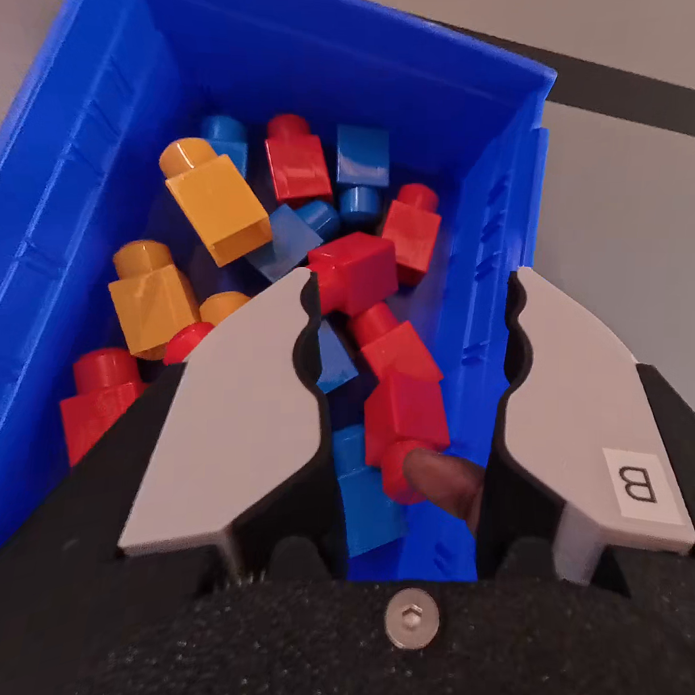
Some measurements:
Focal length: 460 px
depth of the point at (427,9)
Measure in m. The depth is 0.318 meters.
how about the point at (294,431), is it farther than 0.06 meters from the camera Yes
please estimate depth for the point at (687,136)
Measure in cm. It's 31.9 centimeters away.
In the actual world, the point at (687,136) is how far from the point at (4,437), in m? Straight line: 0.478 meters.
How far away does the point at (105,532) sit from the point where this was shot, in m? 0.071 meters from the camera.
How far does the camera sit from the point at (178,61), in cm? About 25.9 centimeters.
